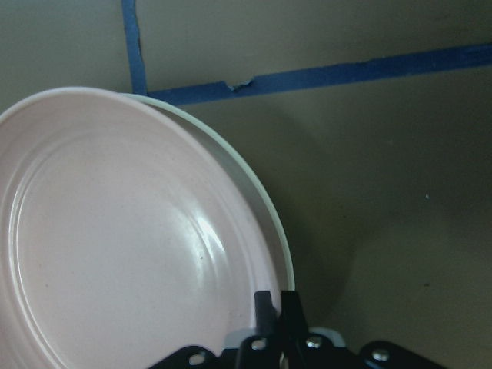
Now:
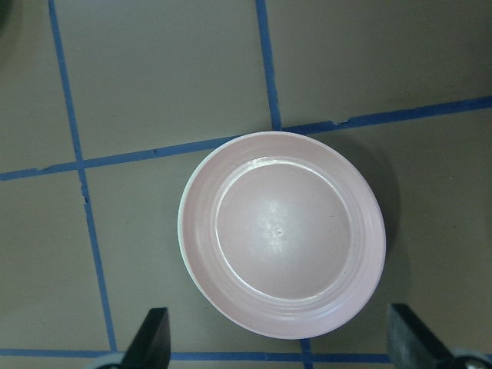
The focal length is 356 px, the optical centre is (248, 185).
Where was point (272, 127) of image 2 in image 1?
[130, 91]
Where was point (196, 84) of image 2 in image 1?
[23, 17]
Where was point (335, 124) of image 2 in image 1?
[230, 87]
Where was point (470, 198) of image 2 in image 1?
[460, 235]
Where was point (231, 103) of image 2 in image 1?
[71, 48]
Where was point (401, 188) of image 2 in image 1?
[338, 208]
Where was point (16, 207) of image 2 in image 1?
out of view
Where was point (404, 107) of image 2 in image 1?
[349, 58]
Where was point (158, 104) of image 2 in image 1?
out of view
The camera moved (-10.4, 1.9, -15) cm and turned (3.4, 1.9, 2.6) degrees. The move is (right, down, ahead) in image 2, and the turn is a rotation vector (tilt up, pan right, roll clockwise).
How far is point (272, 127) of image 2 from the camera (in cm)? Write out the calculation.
Same point in image 1: (130, 91)
Lens distortion: small
Corrected for the turn = (130, 91) rotated by (-3.4, -1.9, -2.6) degrees = (115, 118)
Disparity in x = 115 - 272 = -157 px
Pixels from centre = 115 - 248 = -133 px
Depth = (focal length · move right - pixels from centre · move ahead) / disparity = (356 · (-10.4) - (-133) · (-15)) / (-157) = (-3702.4 - 1995) / (-157) = -5697.4 / (-157) = 36.3 cm
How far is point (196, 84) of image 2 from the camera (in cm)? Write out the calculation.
Same point in image 1: (23, 17)
Lens distortion: small
Corrected for the turn = (23, 17) rotated by (-3.4, -1.9, -2.6) degrees = (5, 49)
Disparity in x = 5 - 196 = -191 px
Pixels from centre = 5 - 248 = -243 px
Depth = (focal length · move right - pixels from centre · move ahead) / disparity = (356 · (-10.4) - (-243) · (-15)) / (-191) = (-3702.4 - 3645) / (-191) = -7347.4 / (-191) = 38.5 cm
